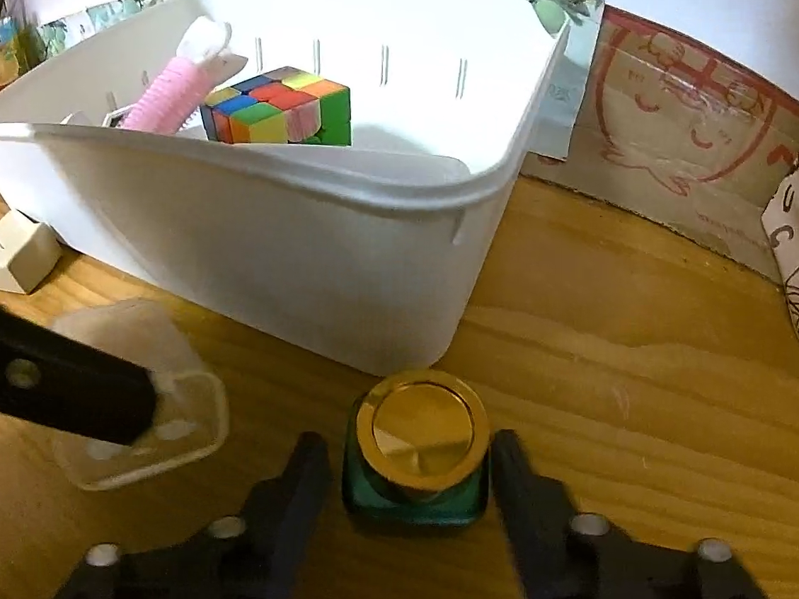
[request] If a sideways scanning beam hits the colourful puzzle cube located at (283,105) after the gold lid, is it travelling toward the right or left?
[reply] left
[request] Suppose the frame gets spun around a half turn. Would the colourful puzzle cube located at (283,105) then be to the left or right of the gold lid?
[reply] right
